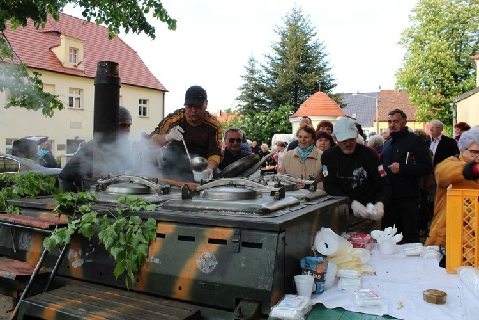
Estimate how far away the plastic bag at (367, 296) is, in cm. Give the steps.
Edges: (351, 297), (381, 297)
Physical span ≈ 15.6 cm
Span in pixels = 381 − 351 = 30 px
Focal length ≈ 430 px
Depth = focal length × physical span / span in pixels = 430 × 15.6 / 30 = 223.6 cm
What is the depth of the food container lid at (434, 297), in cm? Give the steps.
Edges: (422, 294), (446, 297)
Physical span ≈ 12.7 cm
Span in pixels = √((446 − 422)² + (297 − 294)²) = 24 px
Depth = focal length × physical span / span in pixels = 430 × 12.7 / 24 = 227.5 cm
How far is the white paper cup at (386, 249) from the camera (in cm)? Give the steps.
Edges: (377, 246), (396, 246)
Physical span ≈ 14.9 cm
Span in pixels = 396 − 377 = 19 px
Depth = focal length × physical span / span in pixels = 430 × 14.9 / 19 = 337.2 cm
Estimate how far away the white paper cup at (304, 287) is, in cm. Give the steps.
Edges: (304, 274), (304, 296)
Physical span ≈ 11.9 cm
Span in pixels = 296 − 274 = 22 px
Depth = focal length × physical span / span in pixels = 430 × 11.9 / 22 = 232.6 cm
